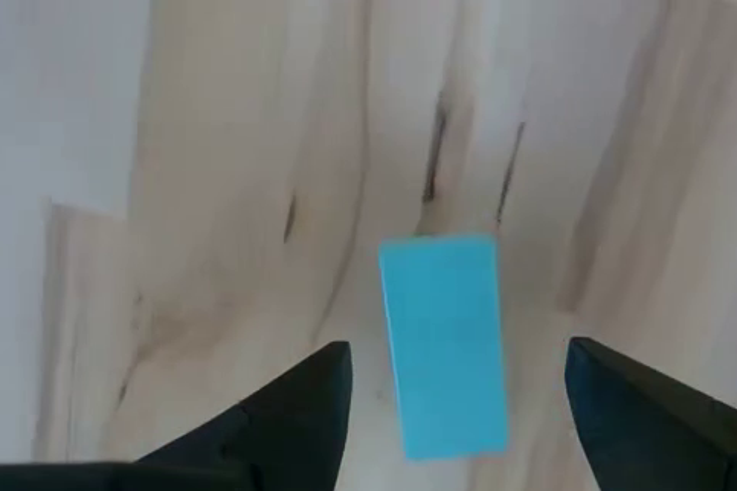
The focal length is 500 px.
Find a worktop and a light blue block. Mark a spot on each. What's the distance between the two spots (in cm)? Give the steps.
Worktop: at (223, 182), depth ≈ 14.1 cm
Light blue block: at (446, 343), depth ≈ 13.8 cm
Gap across the image ≈ 7.8 cm
Depth gap = 14.1 - 13.8 = 0.3 cm
Total distance = √(gap across the image² + depth gap²) = √(7.8² + 0.3²) = 7.8 cm
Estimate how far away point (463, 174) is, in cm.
14.5
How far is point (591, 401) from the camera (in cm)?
9.1
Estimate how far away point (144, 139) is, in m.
0.138
